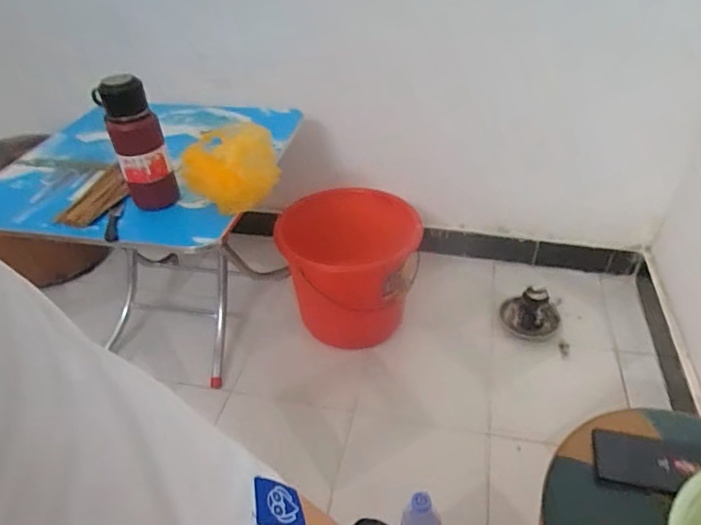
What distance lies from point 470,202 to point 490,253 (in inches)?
7.88

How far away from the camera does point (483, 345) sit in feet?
4.343

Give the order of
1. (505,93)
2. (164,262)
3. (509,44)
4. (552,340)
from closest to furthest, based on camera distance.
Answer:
1. (509,44)
2. (505,93)
3. (552,340)
4. (164,262)

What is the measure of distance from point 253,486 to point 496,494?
91.3cm

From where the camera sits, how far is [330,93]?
122.8 centimetres

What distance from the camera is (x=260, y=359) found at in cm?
133.9

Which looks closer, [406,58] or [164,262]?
[406,58]

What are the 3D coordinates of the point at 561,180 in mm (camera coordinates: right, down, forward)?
(576, -225, 1398)

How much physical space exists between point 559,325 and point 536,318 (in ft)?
0.196

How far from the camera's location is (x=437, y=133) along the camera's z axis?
1.305m

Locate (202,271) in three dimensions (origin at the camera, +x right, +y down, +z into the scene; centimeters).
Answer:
(-43.5, 2.6, 150.6)

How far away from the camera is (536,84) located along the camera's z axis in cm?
115.3

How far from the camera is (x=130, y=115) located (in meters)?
0.870

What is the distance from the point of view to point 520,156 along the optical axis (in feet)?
4.448

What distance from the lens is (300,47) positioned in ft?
3.481

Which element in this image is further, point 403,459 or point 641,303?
point 641,303

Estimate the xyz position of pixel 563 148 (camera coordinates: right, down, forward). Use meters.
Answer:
(0.555, -0.295, 1.334)

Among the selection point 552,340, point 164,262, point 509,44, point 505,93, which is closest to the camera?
point 509,44

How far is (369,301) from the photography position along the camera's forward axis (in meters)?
1.131

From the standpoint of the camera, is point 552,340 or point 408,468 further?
point 552,340

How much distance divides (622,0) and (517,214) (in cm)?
60.3

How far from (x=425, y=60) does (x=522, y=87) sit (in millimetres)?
246

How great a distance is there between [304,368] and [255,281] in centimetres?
33.8
